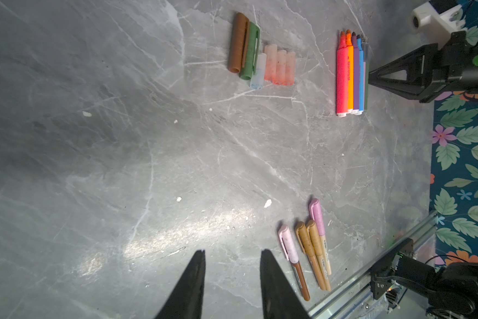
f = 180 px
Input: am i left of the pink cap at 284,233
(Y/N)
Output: Y.
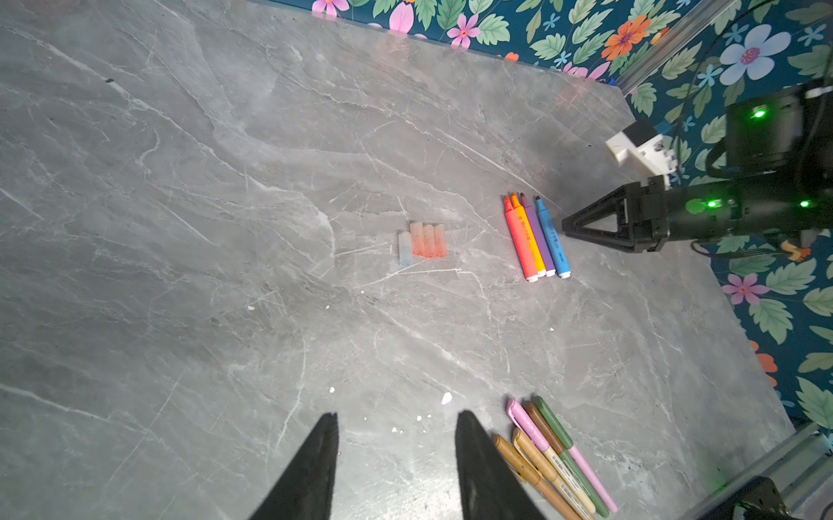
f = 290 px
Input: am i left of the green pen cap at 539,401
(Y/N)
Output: Y.
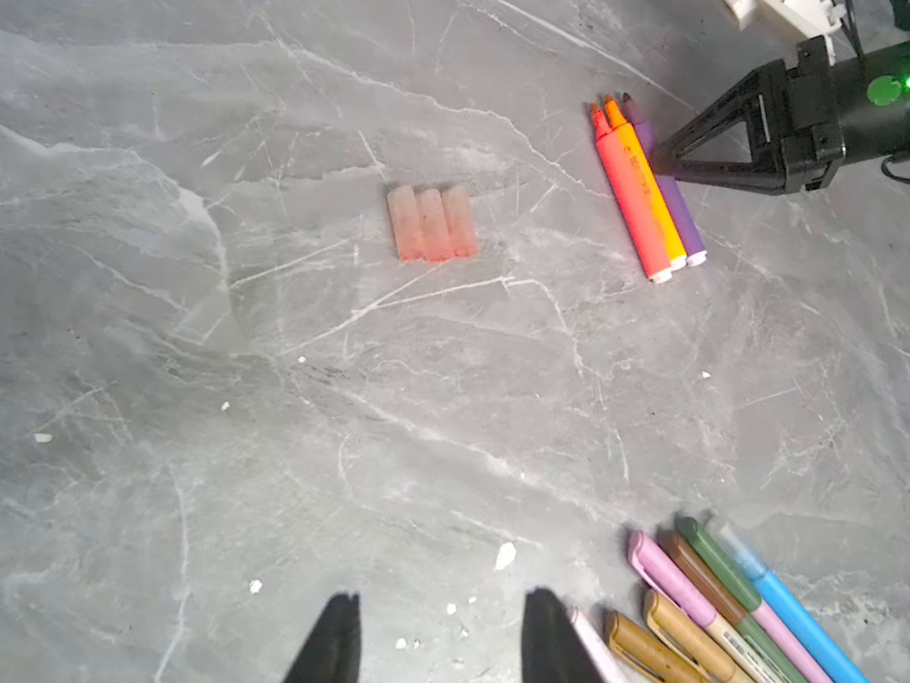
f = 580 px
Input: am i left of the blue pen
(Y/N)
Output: Y.
